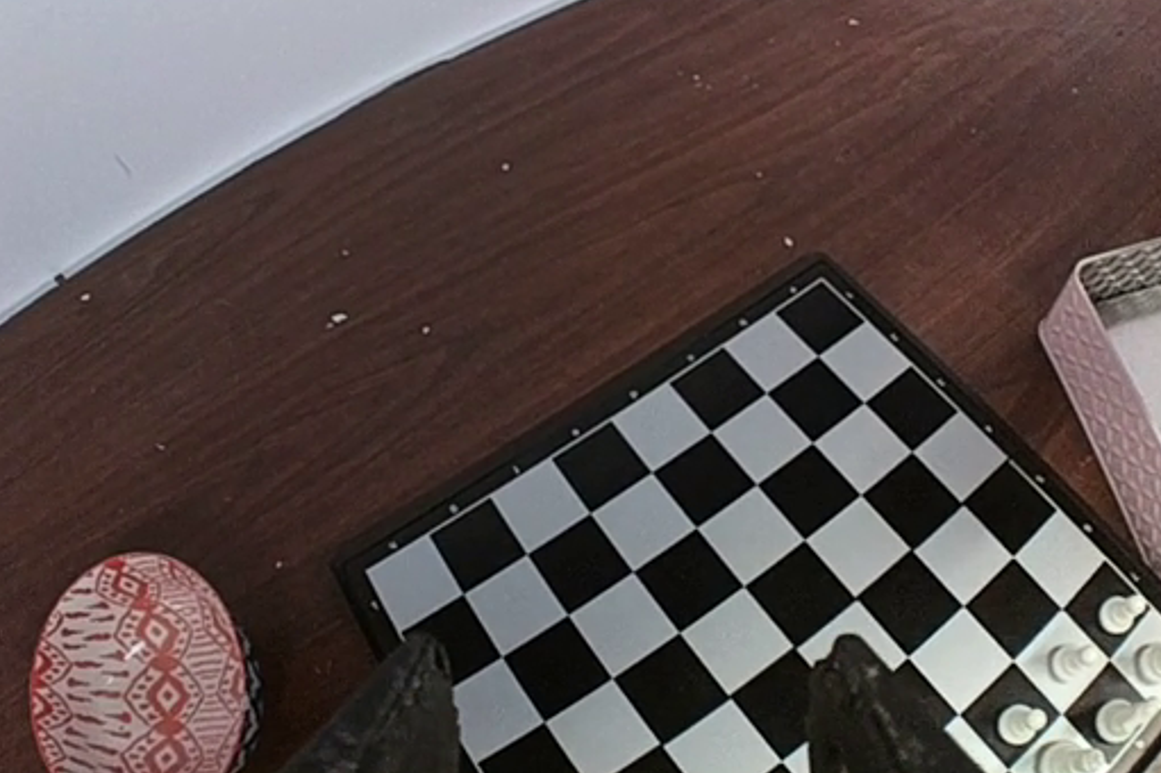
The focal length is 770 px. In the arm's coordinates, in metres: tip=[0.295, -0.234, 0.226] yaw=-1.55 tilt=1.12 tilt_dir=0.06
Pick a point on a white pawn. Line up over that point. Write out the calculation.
White pawn: at (1066, 762)
Going straight down, the gripper lands at: (677, 766)
Gap right in the image ≈ 0.151 m
Gap up in the image ≈ -0.018 m
Image right, in the arm's axes = (cos(yaw), sin(yaw)) = (cos(-1.55), sin(-1.55)) = (0.021, -1.000)
Image up, in the arm's axes = (-sin(yaw), cos(yaw)) = (1.000, 0.021)
Move = gap right × image right + gap up × image up = 0.151 × (0.021, -1.000) + (-0.018) × (1.000, 0.021) = (-0.015, -0.151) m
New position = tip + move = (0.295, -0.234) + (-0.015, -0.151) = (0.280, -0.385) m
Length of the move = √((-0.015)² + (-0.151)²) = 0.152 m
Lined up before moving (within 0.02 m)? 0.152 ≥ 0.02, so no
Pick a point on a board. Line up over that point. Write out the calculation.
Board: at (789, 485)
Going straight down, the gripper lands at: (677, 766)
Gap right in the image ≈ 0.049 m
Gap up in the image ≈ 0.114 m
Image right, in the arm's axes = (cos(yaw), sin(yaw)) = (cos(-1.55), sin(-1.55)) = (0.021, -1.000)
Image up, in the arm's axes = (-sin(yaw), cos(yaw)) = (1.000, 0.021)
Move = gap right × image right + gap up × image up = 0.049 × (0.021, -1.000) + 0.114 × (1.000, 0.021) = (0.115, -0.047) m
New position = tip + move = (0.295, -0.234) + (0.115, -0.047) = (0.410, -0.281) m
Length of the move = √(0.115² + (-0.047)²) = 0.124 m
Lined up before moving (within 0.02 m)? 0.124 ≥ 0.02, so no
